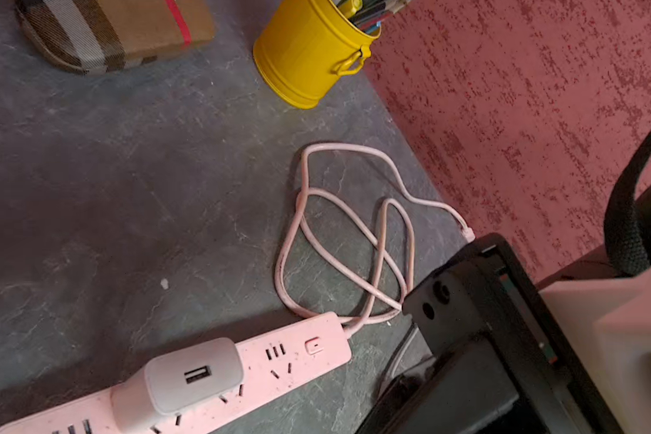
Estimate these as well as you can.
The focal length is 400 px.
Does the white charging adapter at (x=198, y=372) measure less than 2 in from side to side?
Yes

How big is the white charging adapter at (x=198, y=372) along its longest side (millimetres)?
Approximately 70 mm

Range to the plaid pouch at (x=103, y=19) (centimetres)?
Approximately 29.1 cm

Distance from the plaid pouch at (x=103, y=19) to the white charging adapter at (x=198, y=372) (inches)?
Approximately 10.4 in

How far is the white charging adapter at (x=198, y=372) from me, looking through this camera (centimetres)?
Approximately 19.6 cm

